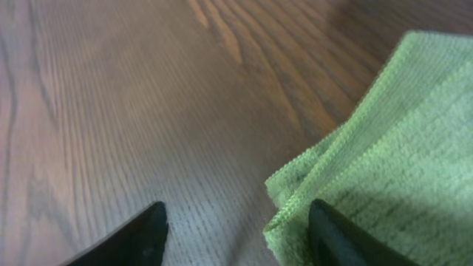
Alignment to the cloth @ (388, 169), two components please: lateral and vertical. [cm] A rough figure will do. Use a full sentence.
Along its own axes, the gripper should go toward the cloth by 7 cm right and 1 cm up.
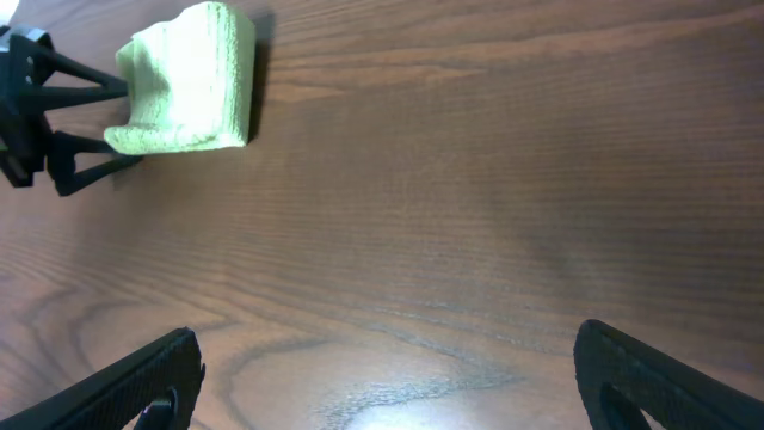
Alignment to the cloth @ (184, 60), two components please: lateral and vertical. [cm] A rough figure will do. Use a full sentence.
Along its own axes, the gripper should go toward the cloth @ (184, 60) by 17 cm left and 5 cm up.
